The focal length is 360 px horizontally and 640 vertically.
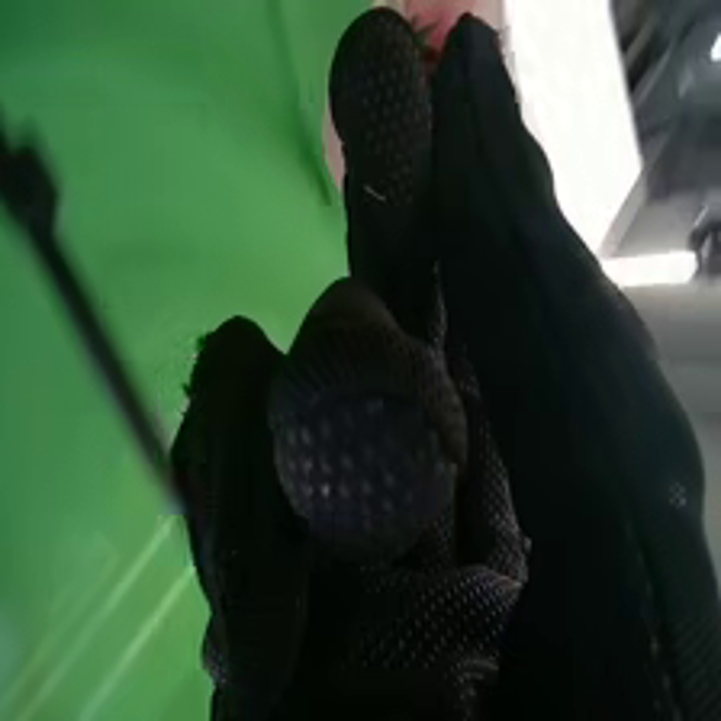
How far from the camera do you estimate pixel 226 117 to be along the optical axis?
3.252ft

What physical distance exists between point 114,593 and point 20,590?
206 millimetres

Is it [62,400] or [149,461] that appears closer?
[149,461]

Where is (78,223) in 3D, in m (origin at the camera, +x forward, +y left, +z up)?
(0.892, 0.707, 0.187)

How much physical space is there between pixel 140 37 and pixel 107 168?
0.196 meters

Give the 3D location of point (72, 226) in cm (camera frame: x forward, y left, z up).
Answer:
(89.1, 72.1, 18.2)

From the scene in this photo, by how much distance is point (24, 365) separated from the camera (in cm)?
90.1

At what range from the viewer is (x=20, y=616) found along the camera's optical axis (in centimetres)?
93.8

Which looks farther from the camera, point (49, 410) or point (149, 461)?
point (49, 410)

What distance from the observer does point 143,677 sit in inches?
40.73

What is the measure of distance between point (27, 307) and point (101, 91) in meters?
0.358

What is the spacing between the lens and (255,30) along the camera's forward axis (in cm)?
100.7

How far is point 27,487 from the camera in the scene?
3.036 feet

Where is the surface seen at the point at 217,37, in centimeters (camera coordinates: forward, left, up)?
(95.1, 38.7, 47.6)

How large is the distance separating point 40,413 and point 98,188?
1.187 feet

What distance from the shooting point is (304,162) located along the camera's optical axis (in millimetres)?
1119

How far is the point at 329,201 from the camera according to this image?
1172 millimetres

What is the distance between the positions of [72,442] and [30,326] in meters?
0.188

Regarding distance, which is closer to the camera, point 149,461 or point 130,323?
point 149,461

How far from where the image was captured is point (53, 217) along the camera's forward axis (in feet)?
0.872

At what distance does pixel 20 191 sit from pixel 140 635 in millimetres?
1015
